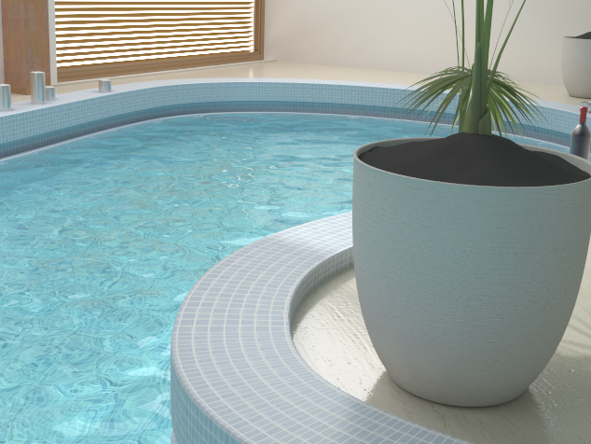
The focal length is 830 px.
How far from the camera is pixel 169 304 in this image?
3578 millimetres

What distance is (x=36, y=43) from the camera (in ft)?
25.4

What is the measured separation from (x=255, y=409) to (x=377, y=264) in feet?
1.55

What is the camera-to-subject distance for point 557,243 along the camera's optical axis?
2.02 m

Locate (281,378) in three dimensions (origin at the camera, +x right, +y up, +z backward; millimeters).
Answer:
(-38, -410, -2212)

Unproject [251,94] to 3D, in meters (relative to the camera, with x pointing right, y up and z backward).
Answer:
(-0.47, 1.36, -8.78)

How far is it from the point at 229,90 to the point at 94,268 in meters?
4.98

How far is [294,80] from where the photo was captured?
8.95m

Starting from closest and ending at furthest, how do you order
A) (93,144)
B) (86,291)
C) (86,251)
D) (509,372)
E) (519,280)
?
1. (519,280)
2. (509,372)
3. (86,291)
4. (86,251)
5. (93,144)

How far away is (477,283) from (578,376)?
0.66 m

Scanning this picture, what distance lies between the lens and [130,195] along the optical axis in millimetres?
5327

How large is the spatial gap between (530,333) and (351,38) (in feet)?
31.8

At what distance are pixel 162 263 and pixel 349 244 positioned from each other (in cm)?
115

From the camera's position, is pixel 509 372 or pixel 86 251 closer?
pixel 509 372

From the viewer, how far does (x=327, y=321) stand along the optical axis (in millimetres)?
2790

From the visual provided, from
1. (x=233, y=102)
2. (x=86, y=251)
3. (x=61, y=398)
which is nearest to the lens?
(x=61, y=398)

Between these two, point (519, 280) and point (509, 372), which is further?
point (509, 372)

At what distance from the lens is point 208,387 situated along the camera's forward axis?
215cm

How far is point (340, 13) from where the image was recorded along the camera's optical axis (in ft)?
37.2

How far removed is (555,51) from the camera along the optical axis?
32.9 ft

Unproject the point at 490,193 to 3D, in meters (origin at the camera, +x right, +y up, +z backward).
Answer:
(0.46, 0.07, -1.94)

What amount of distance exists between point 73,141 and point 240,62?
5.00m

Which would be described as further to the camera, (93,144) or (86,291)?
(93,144)
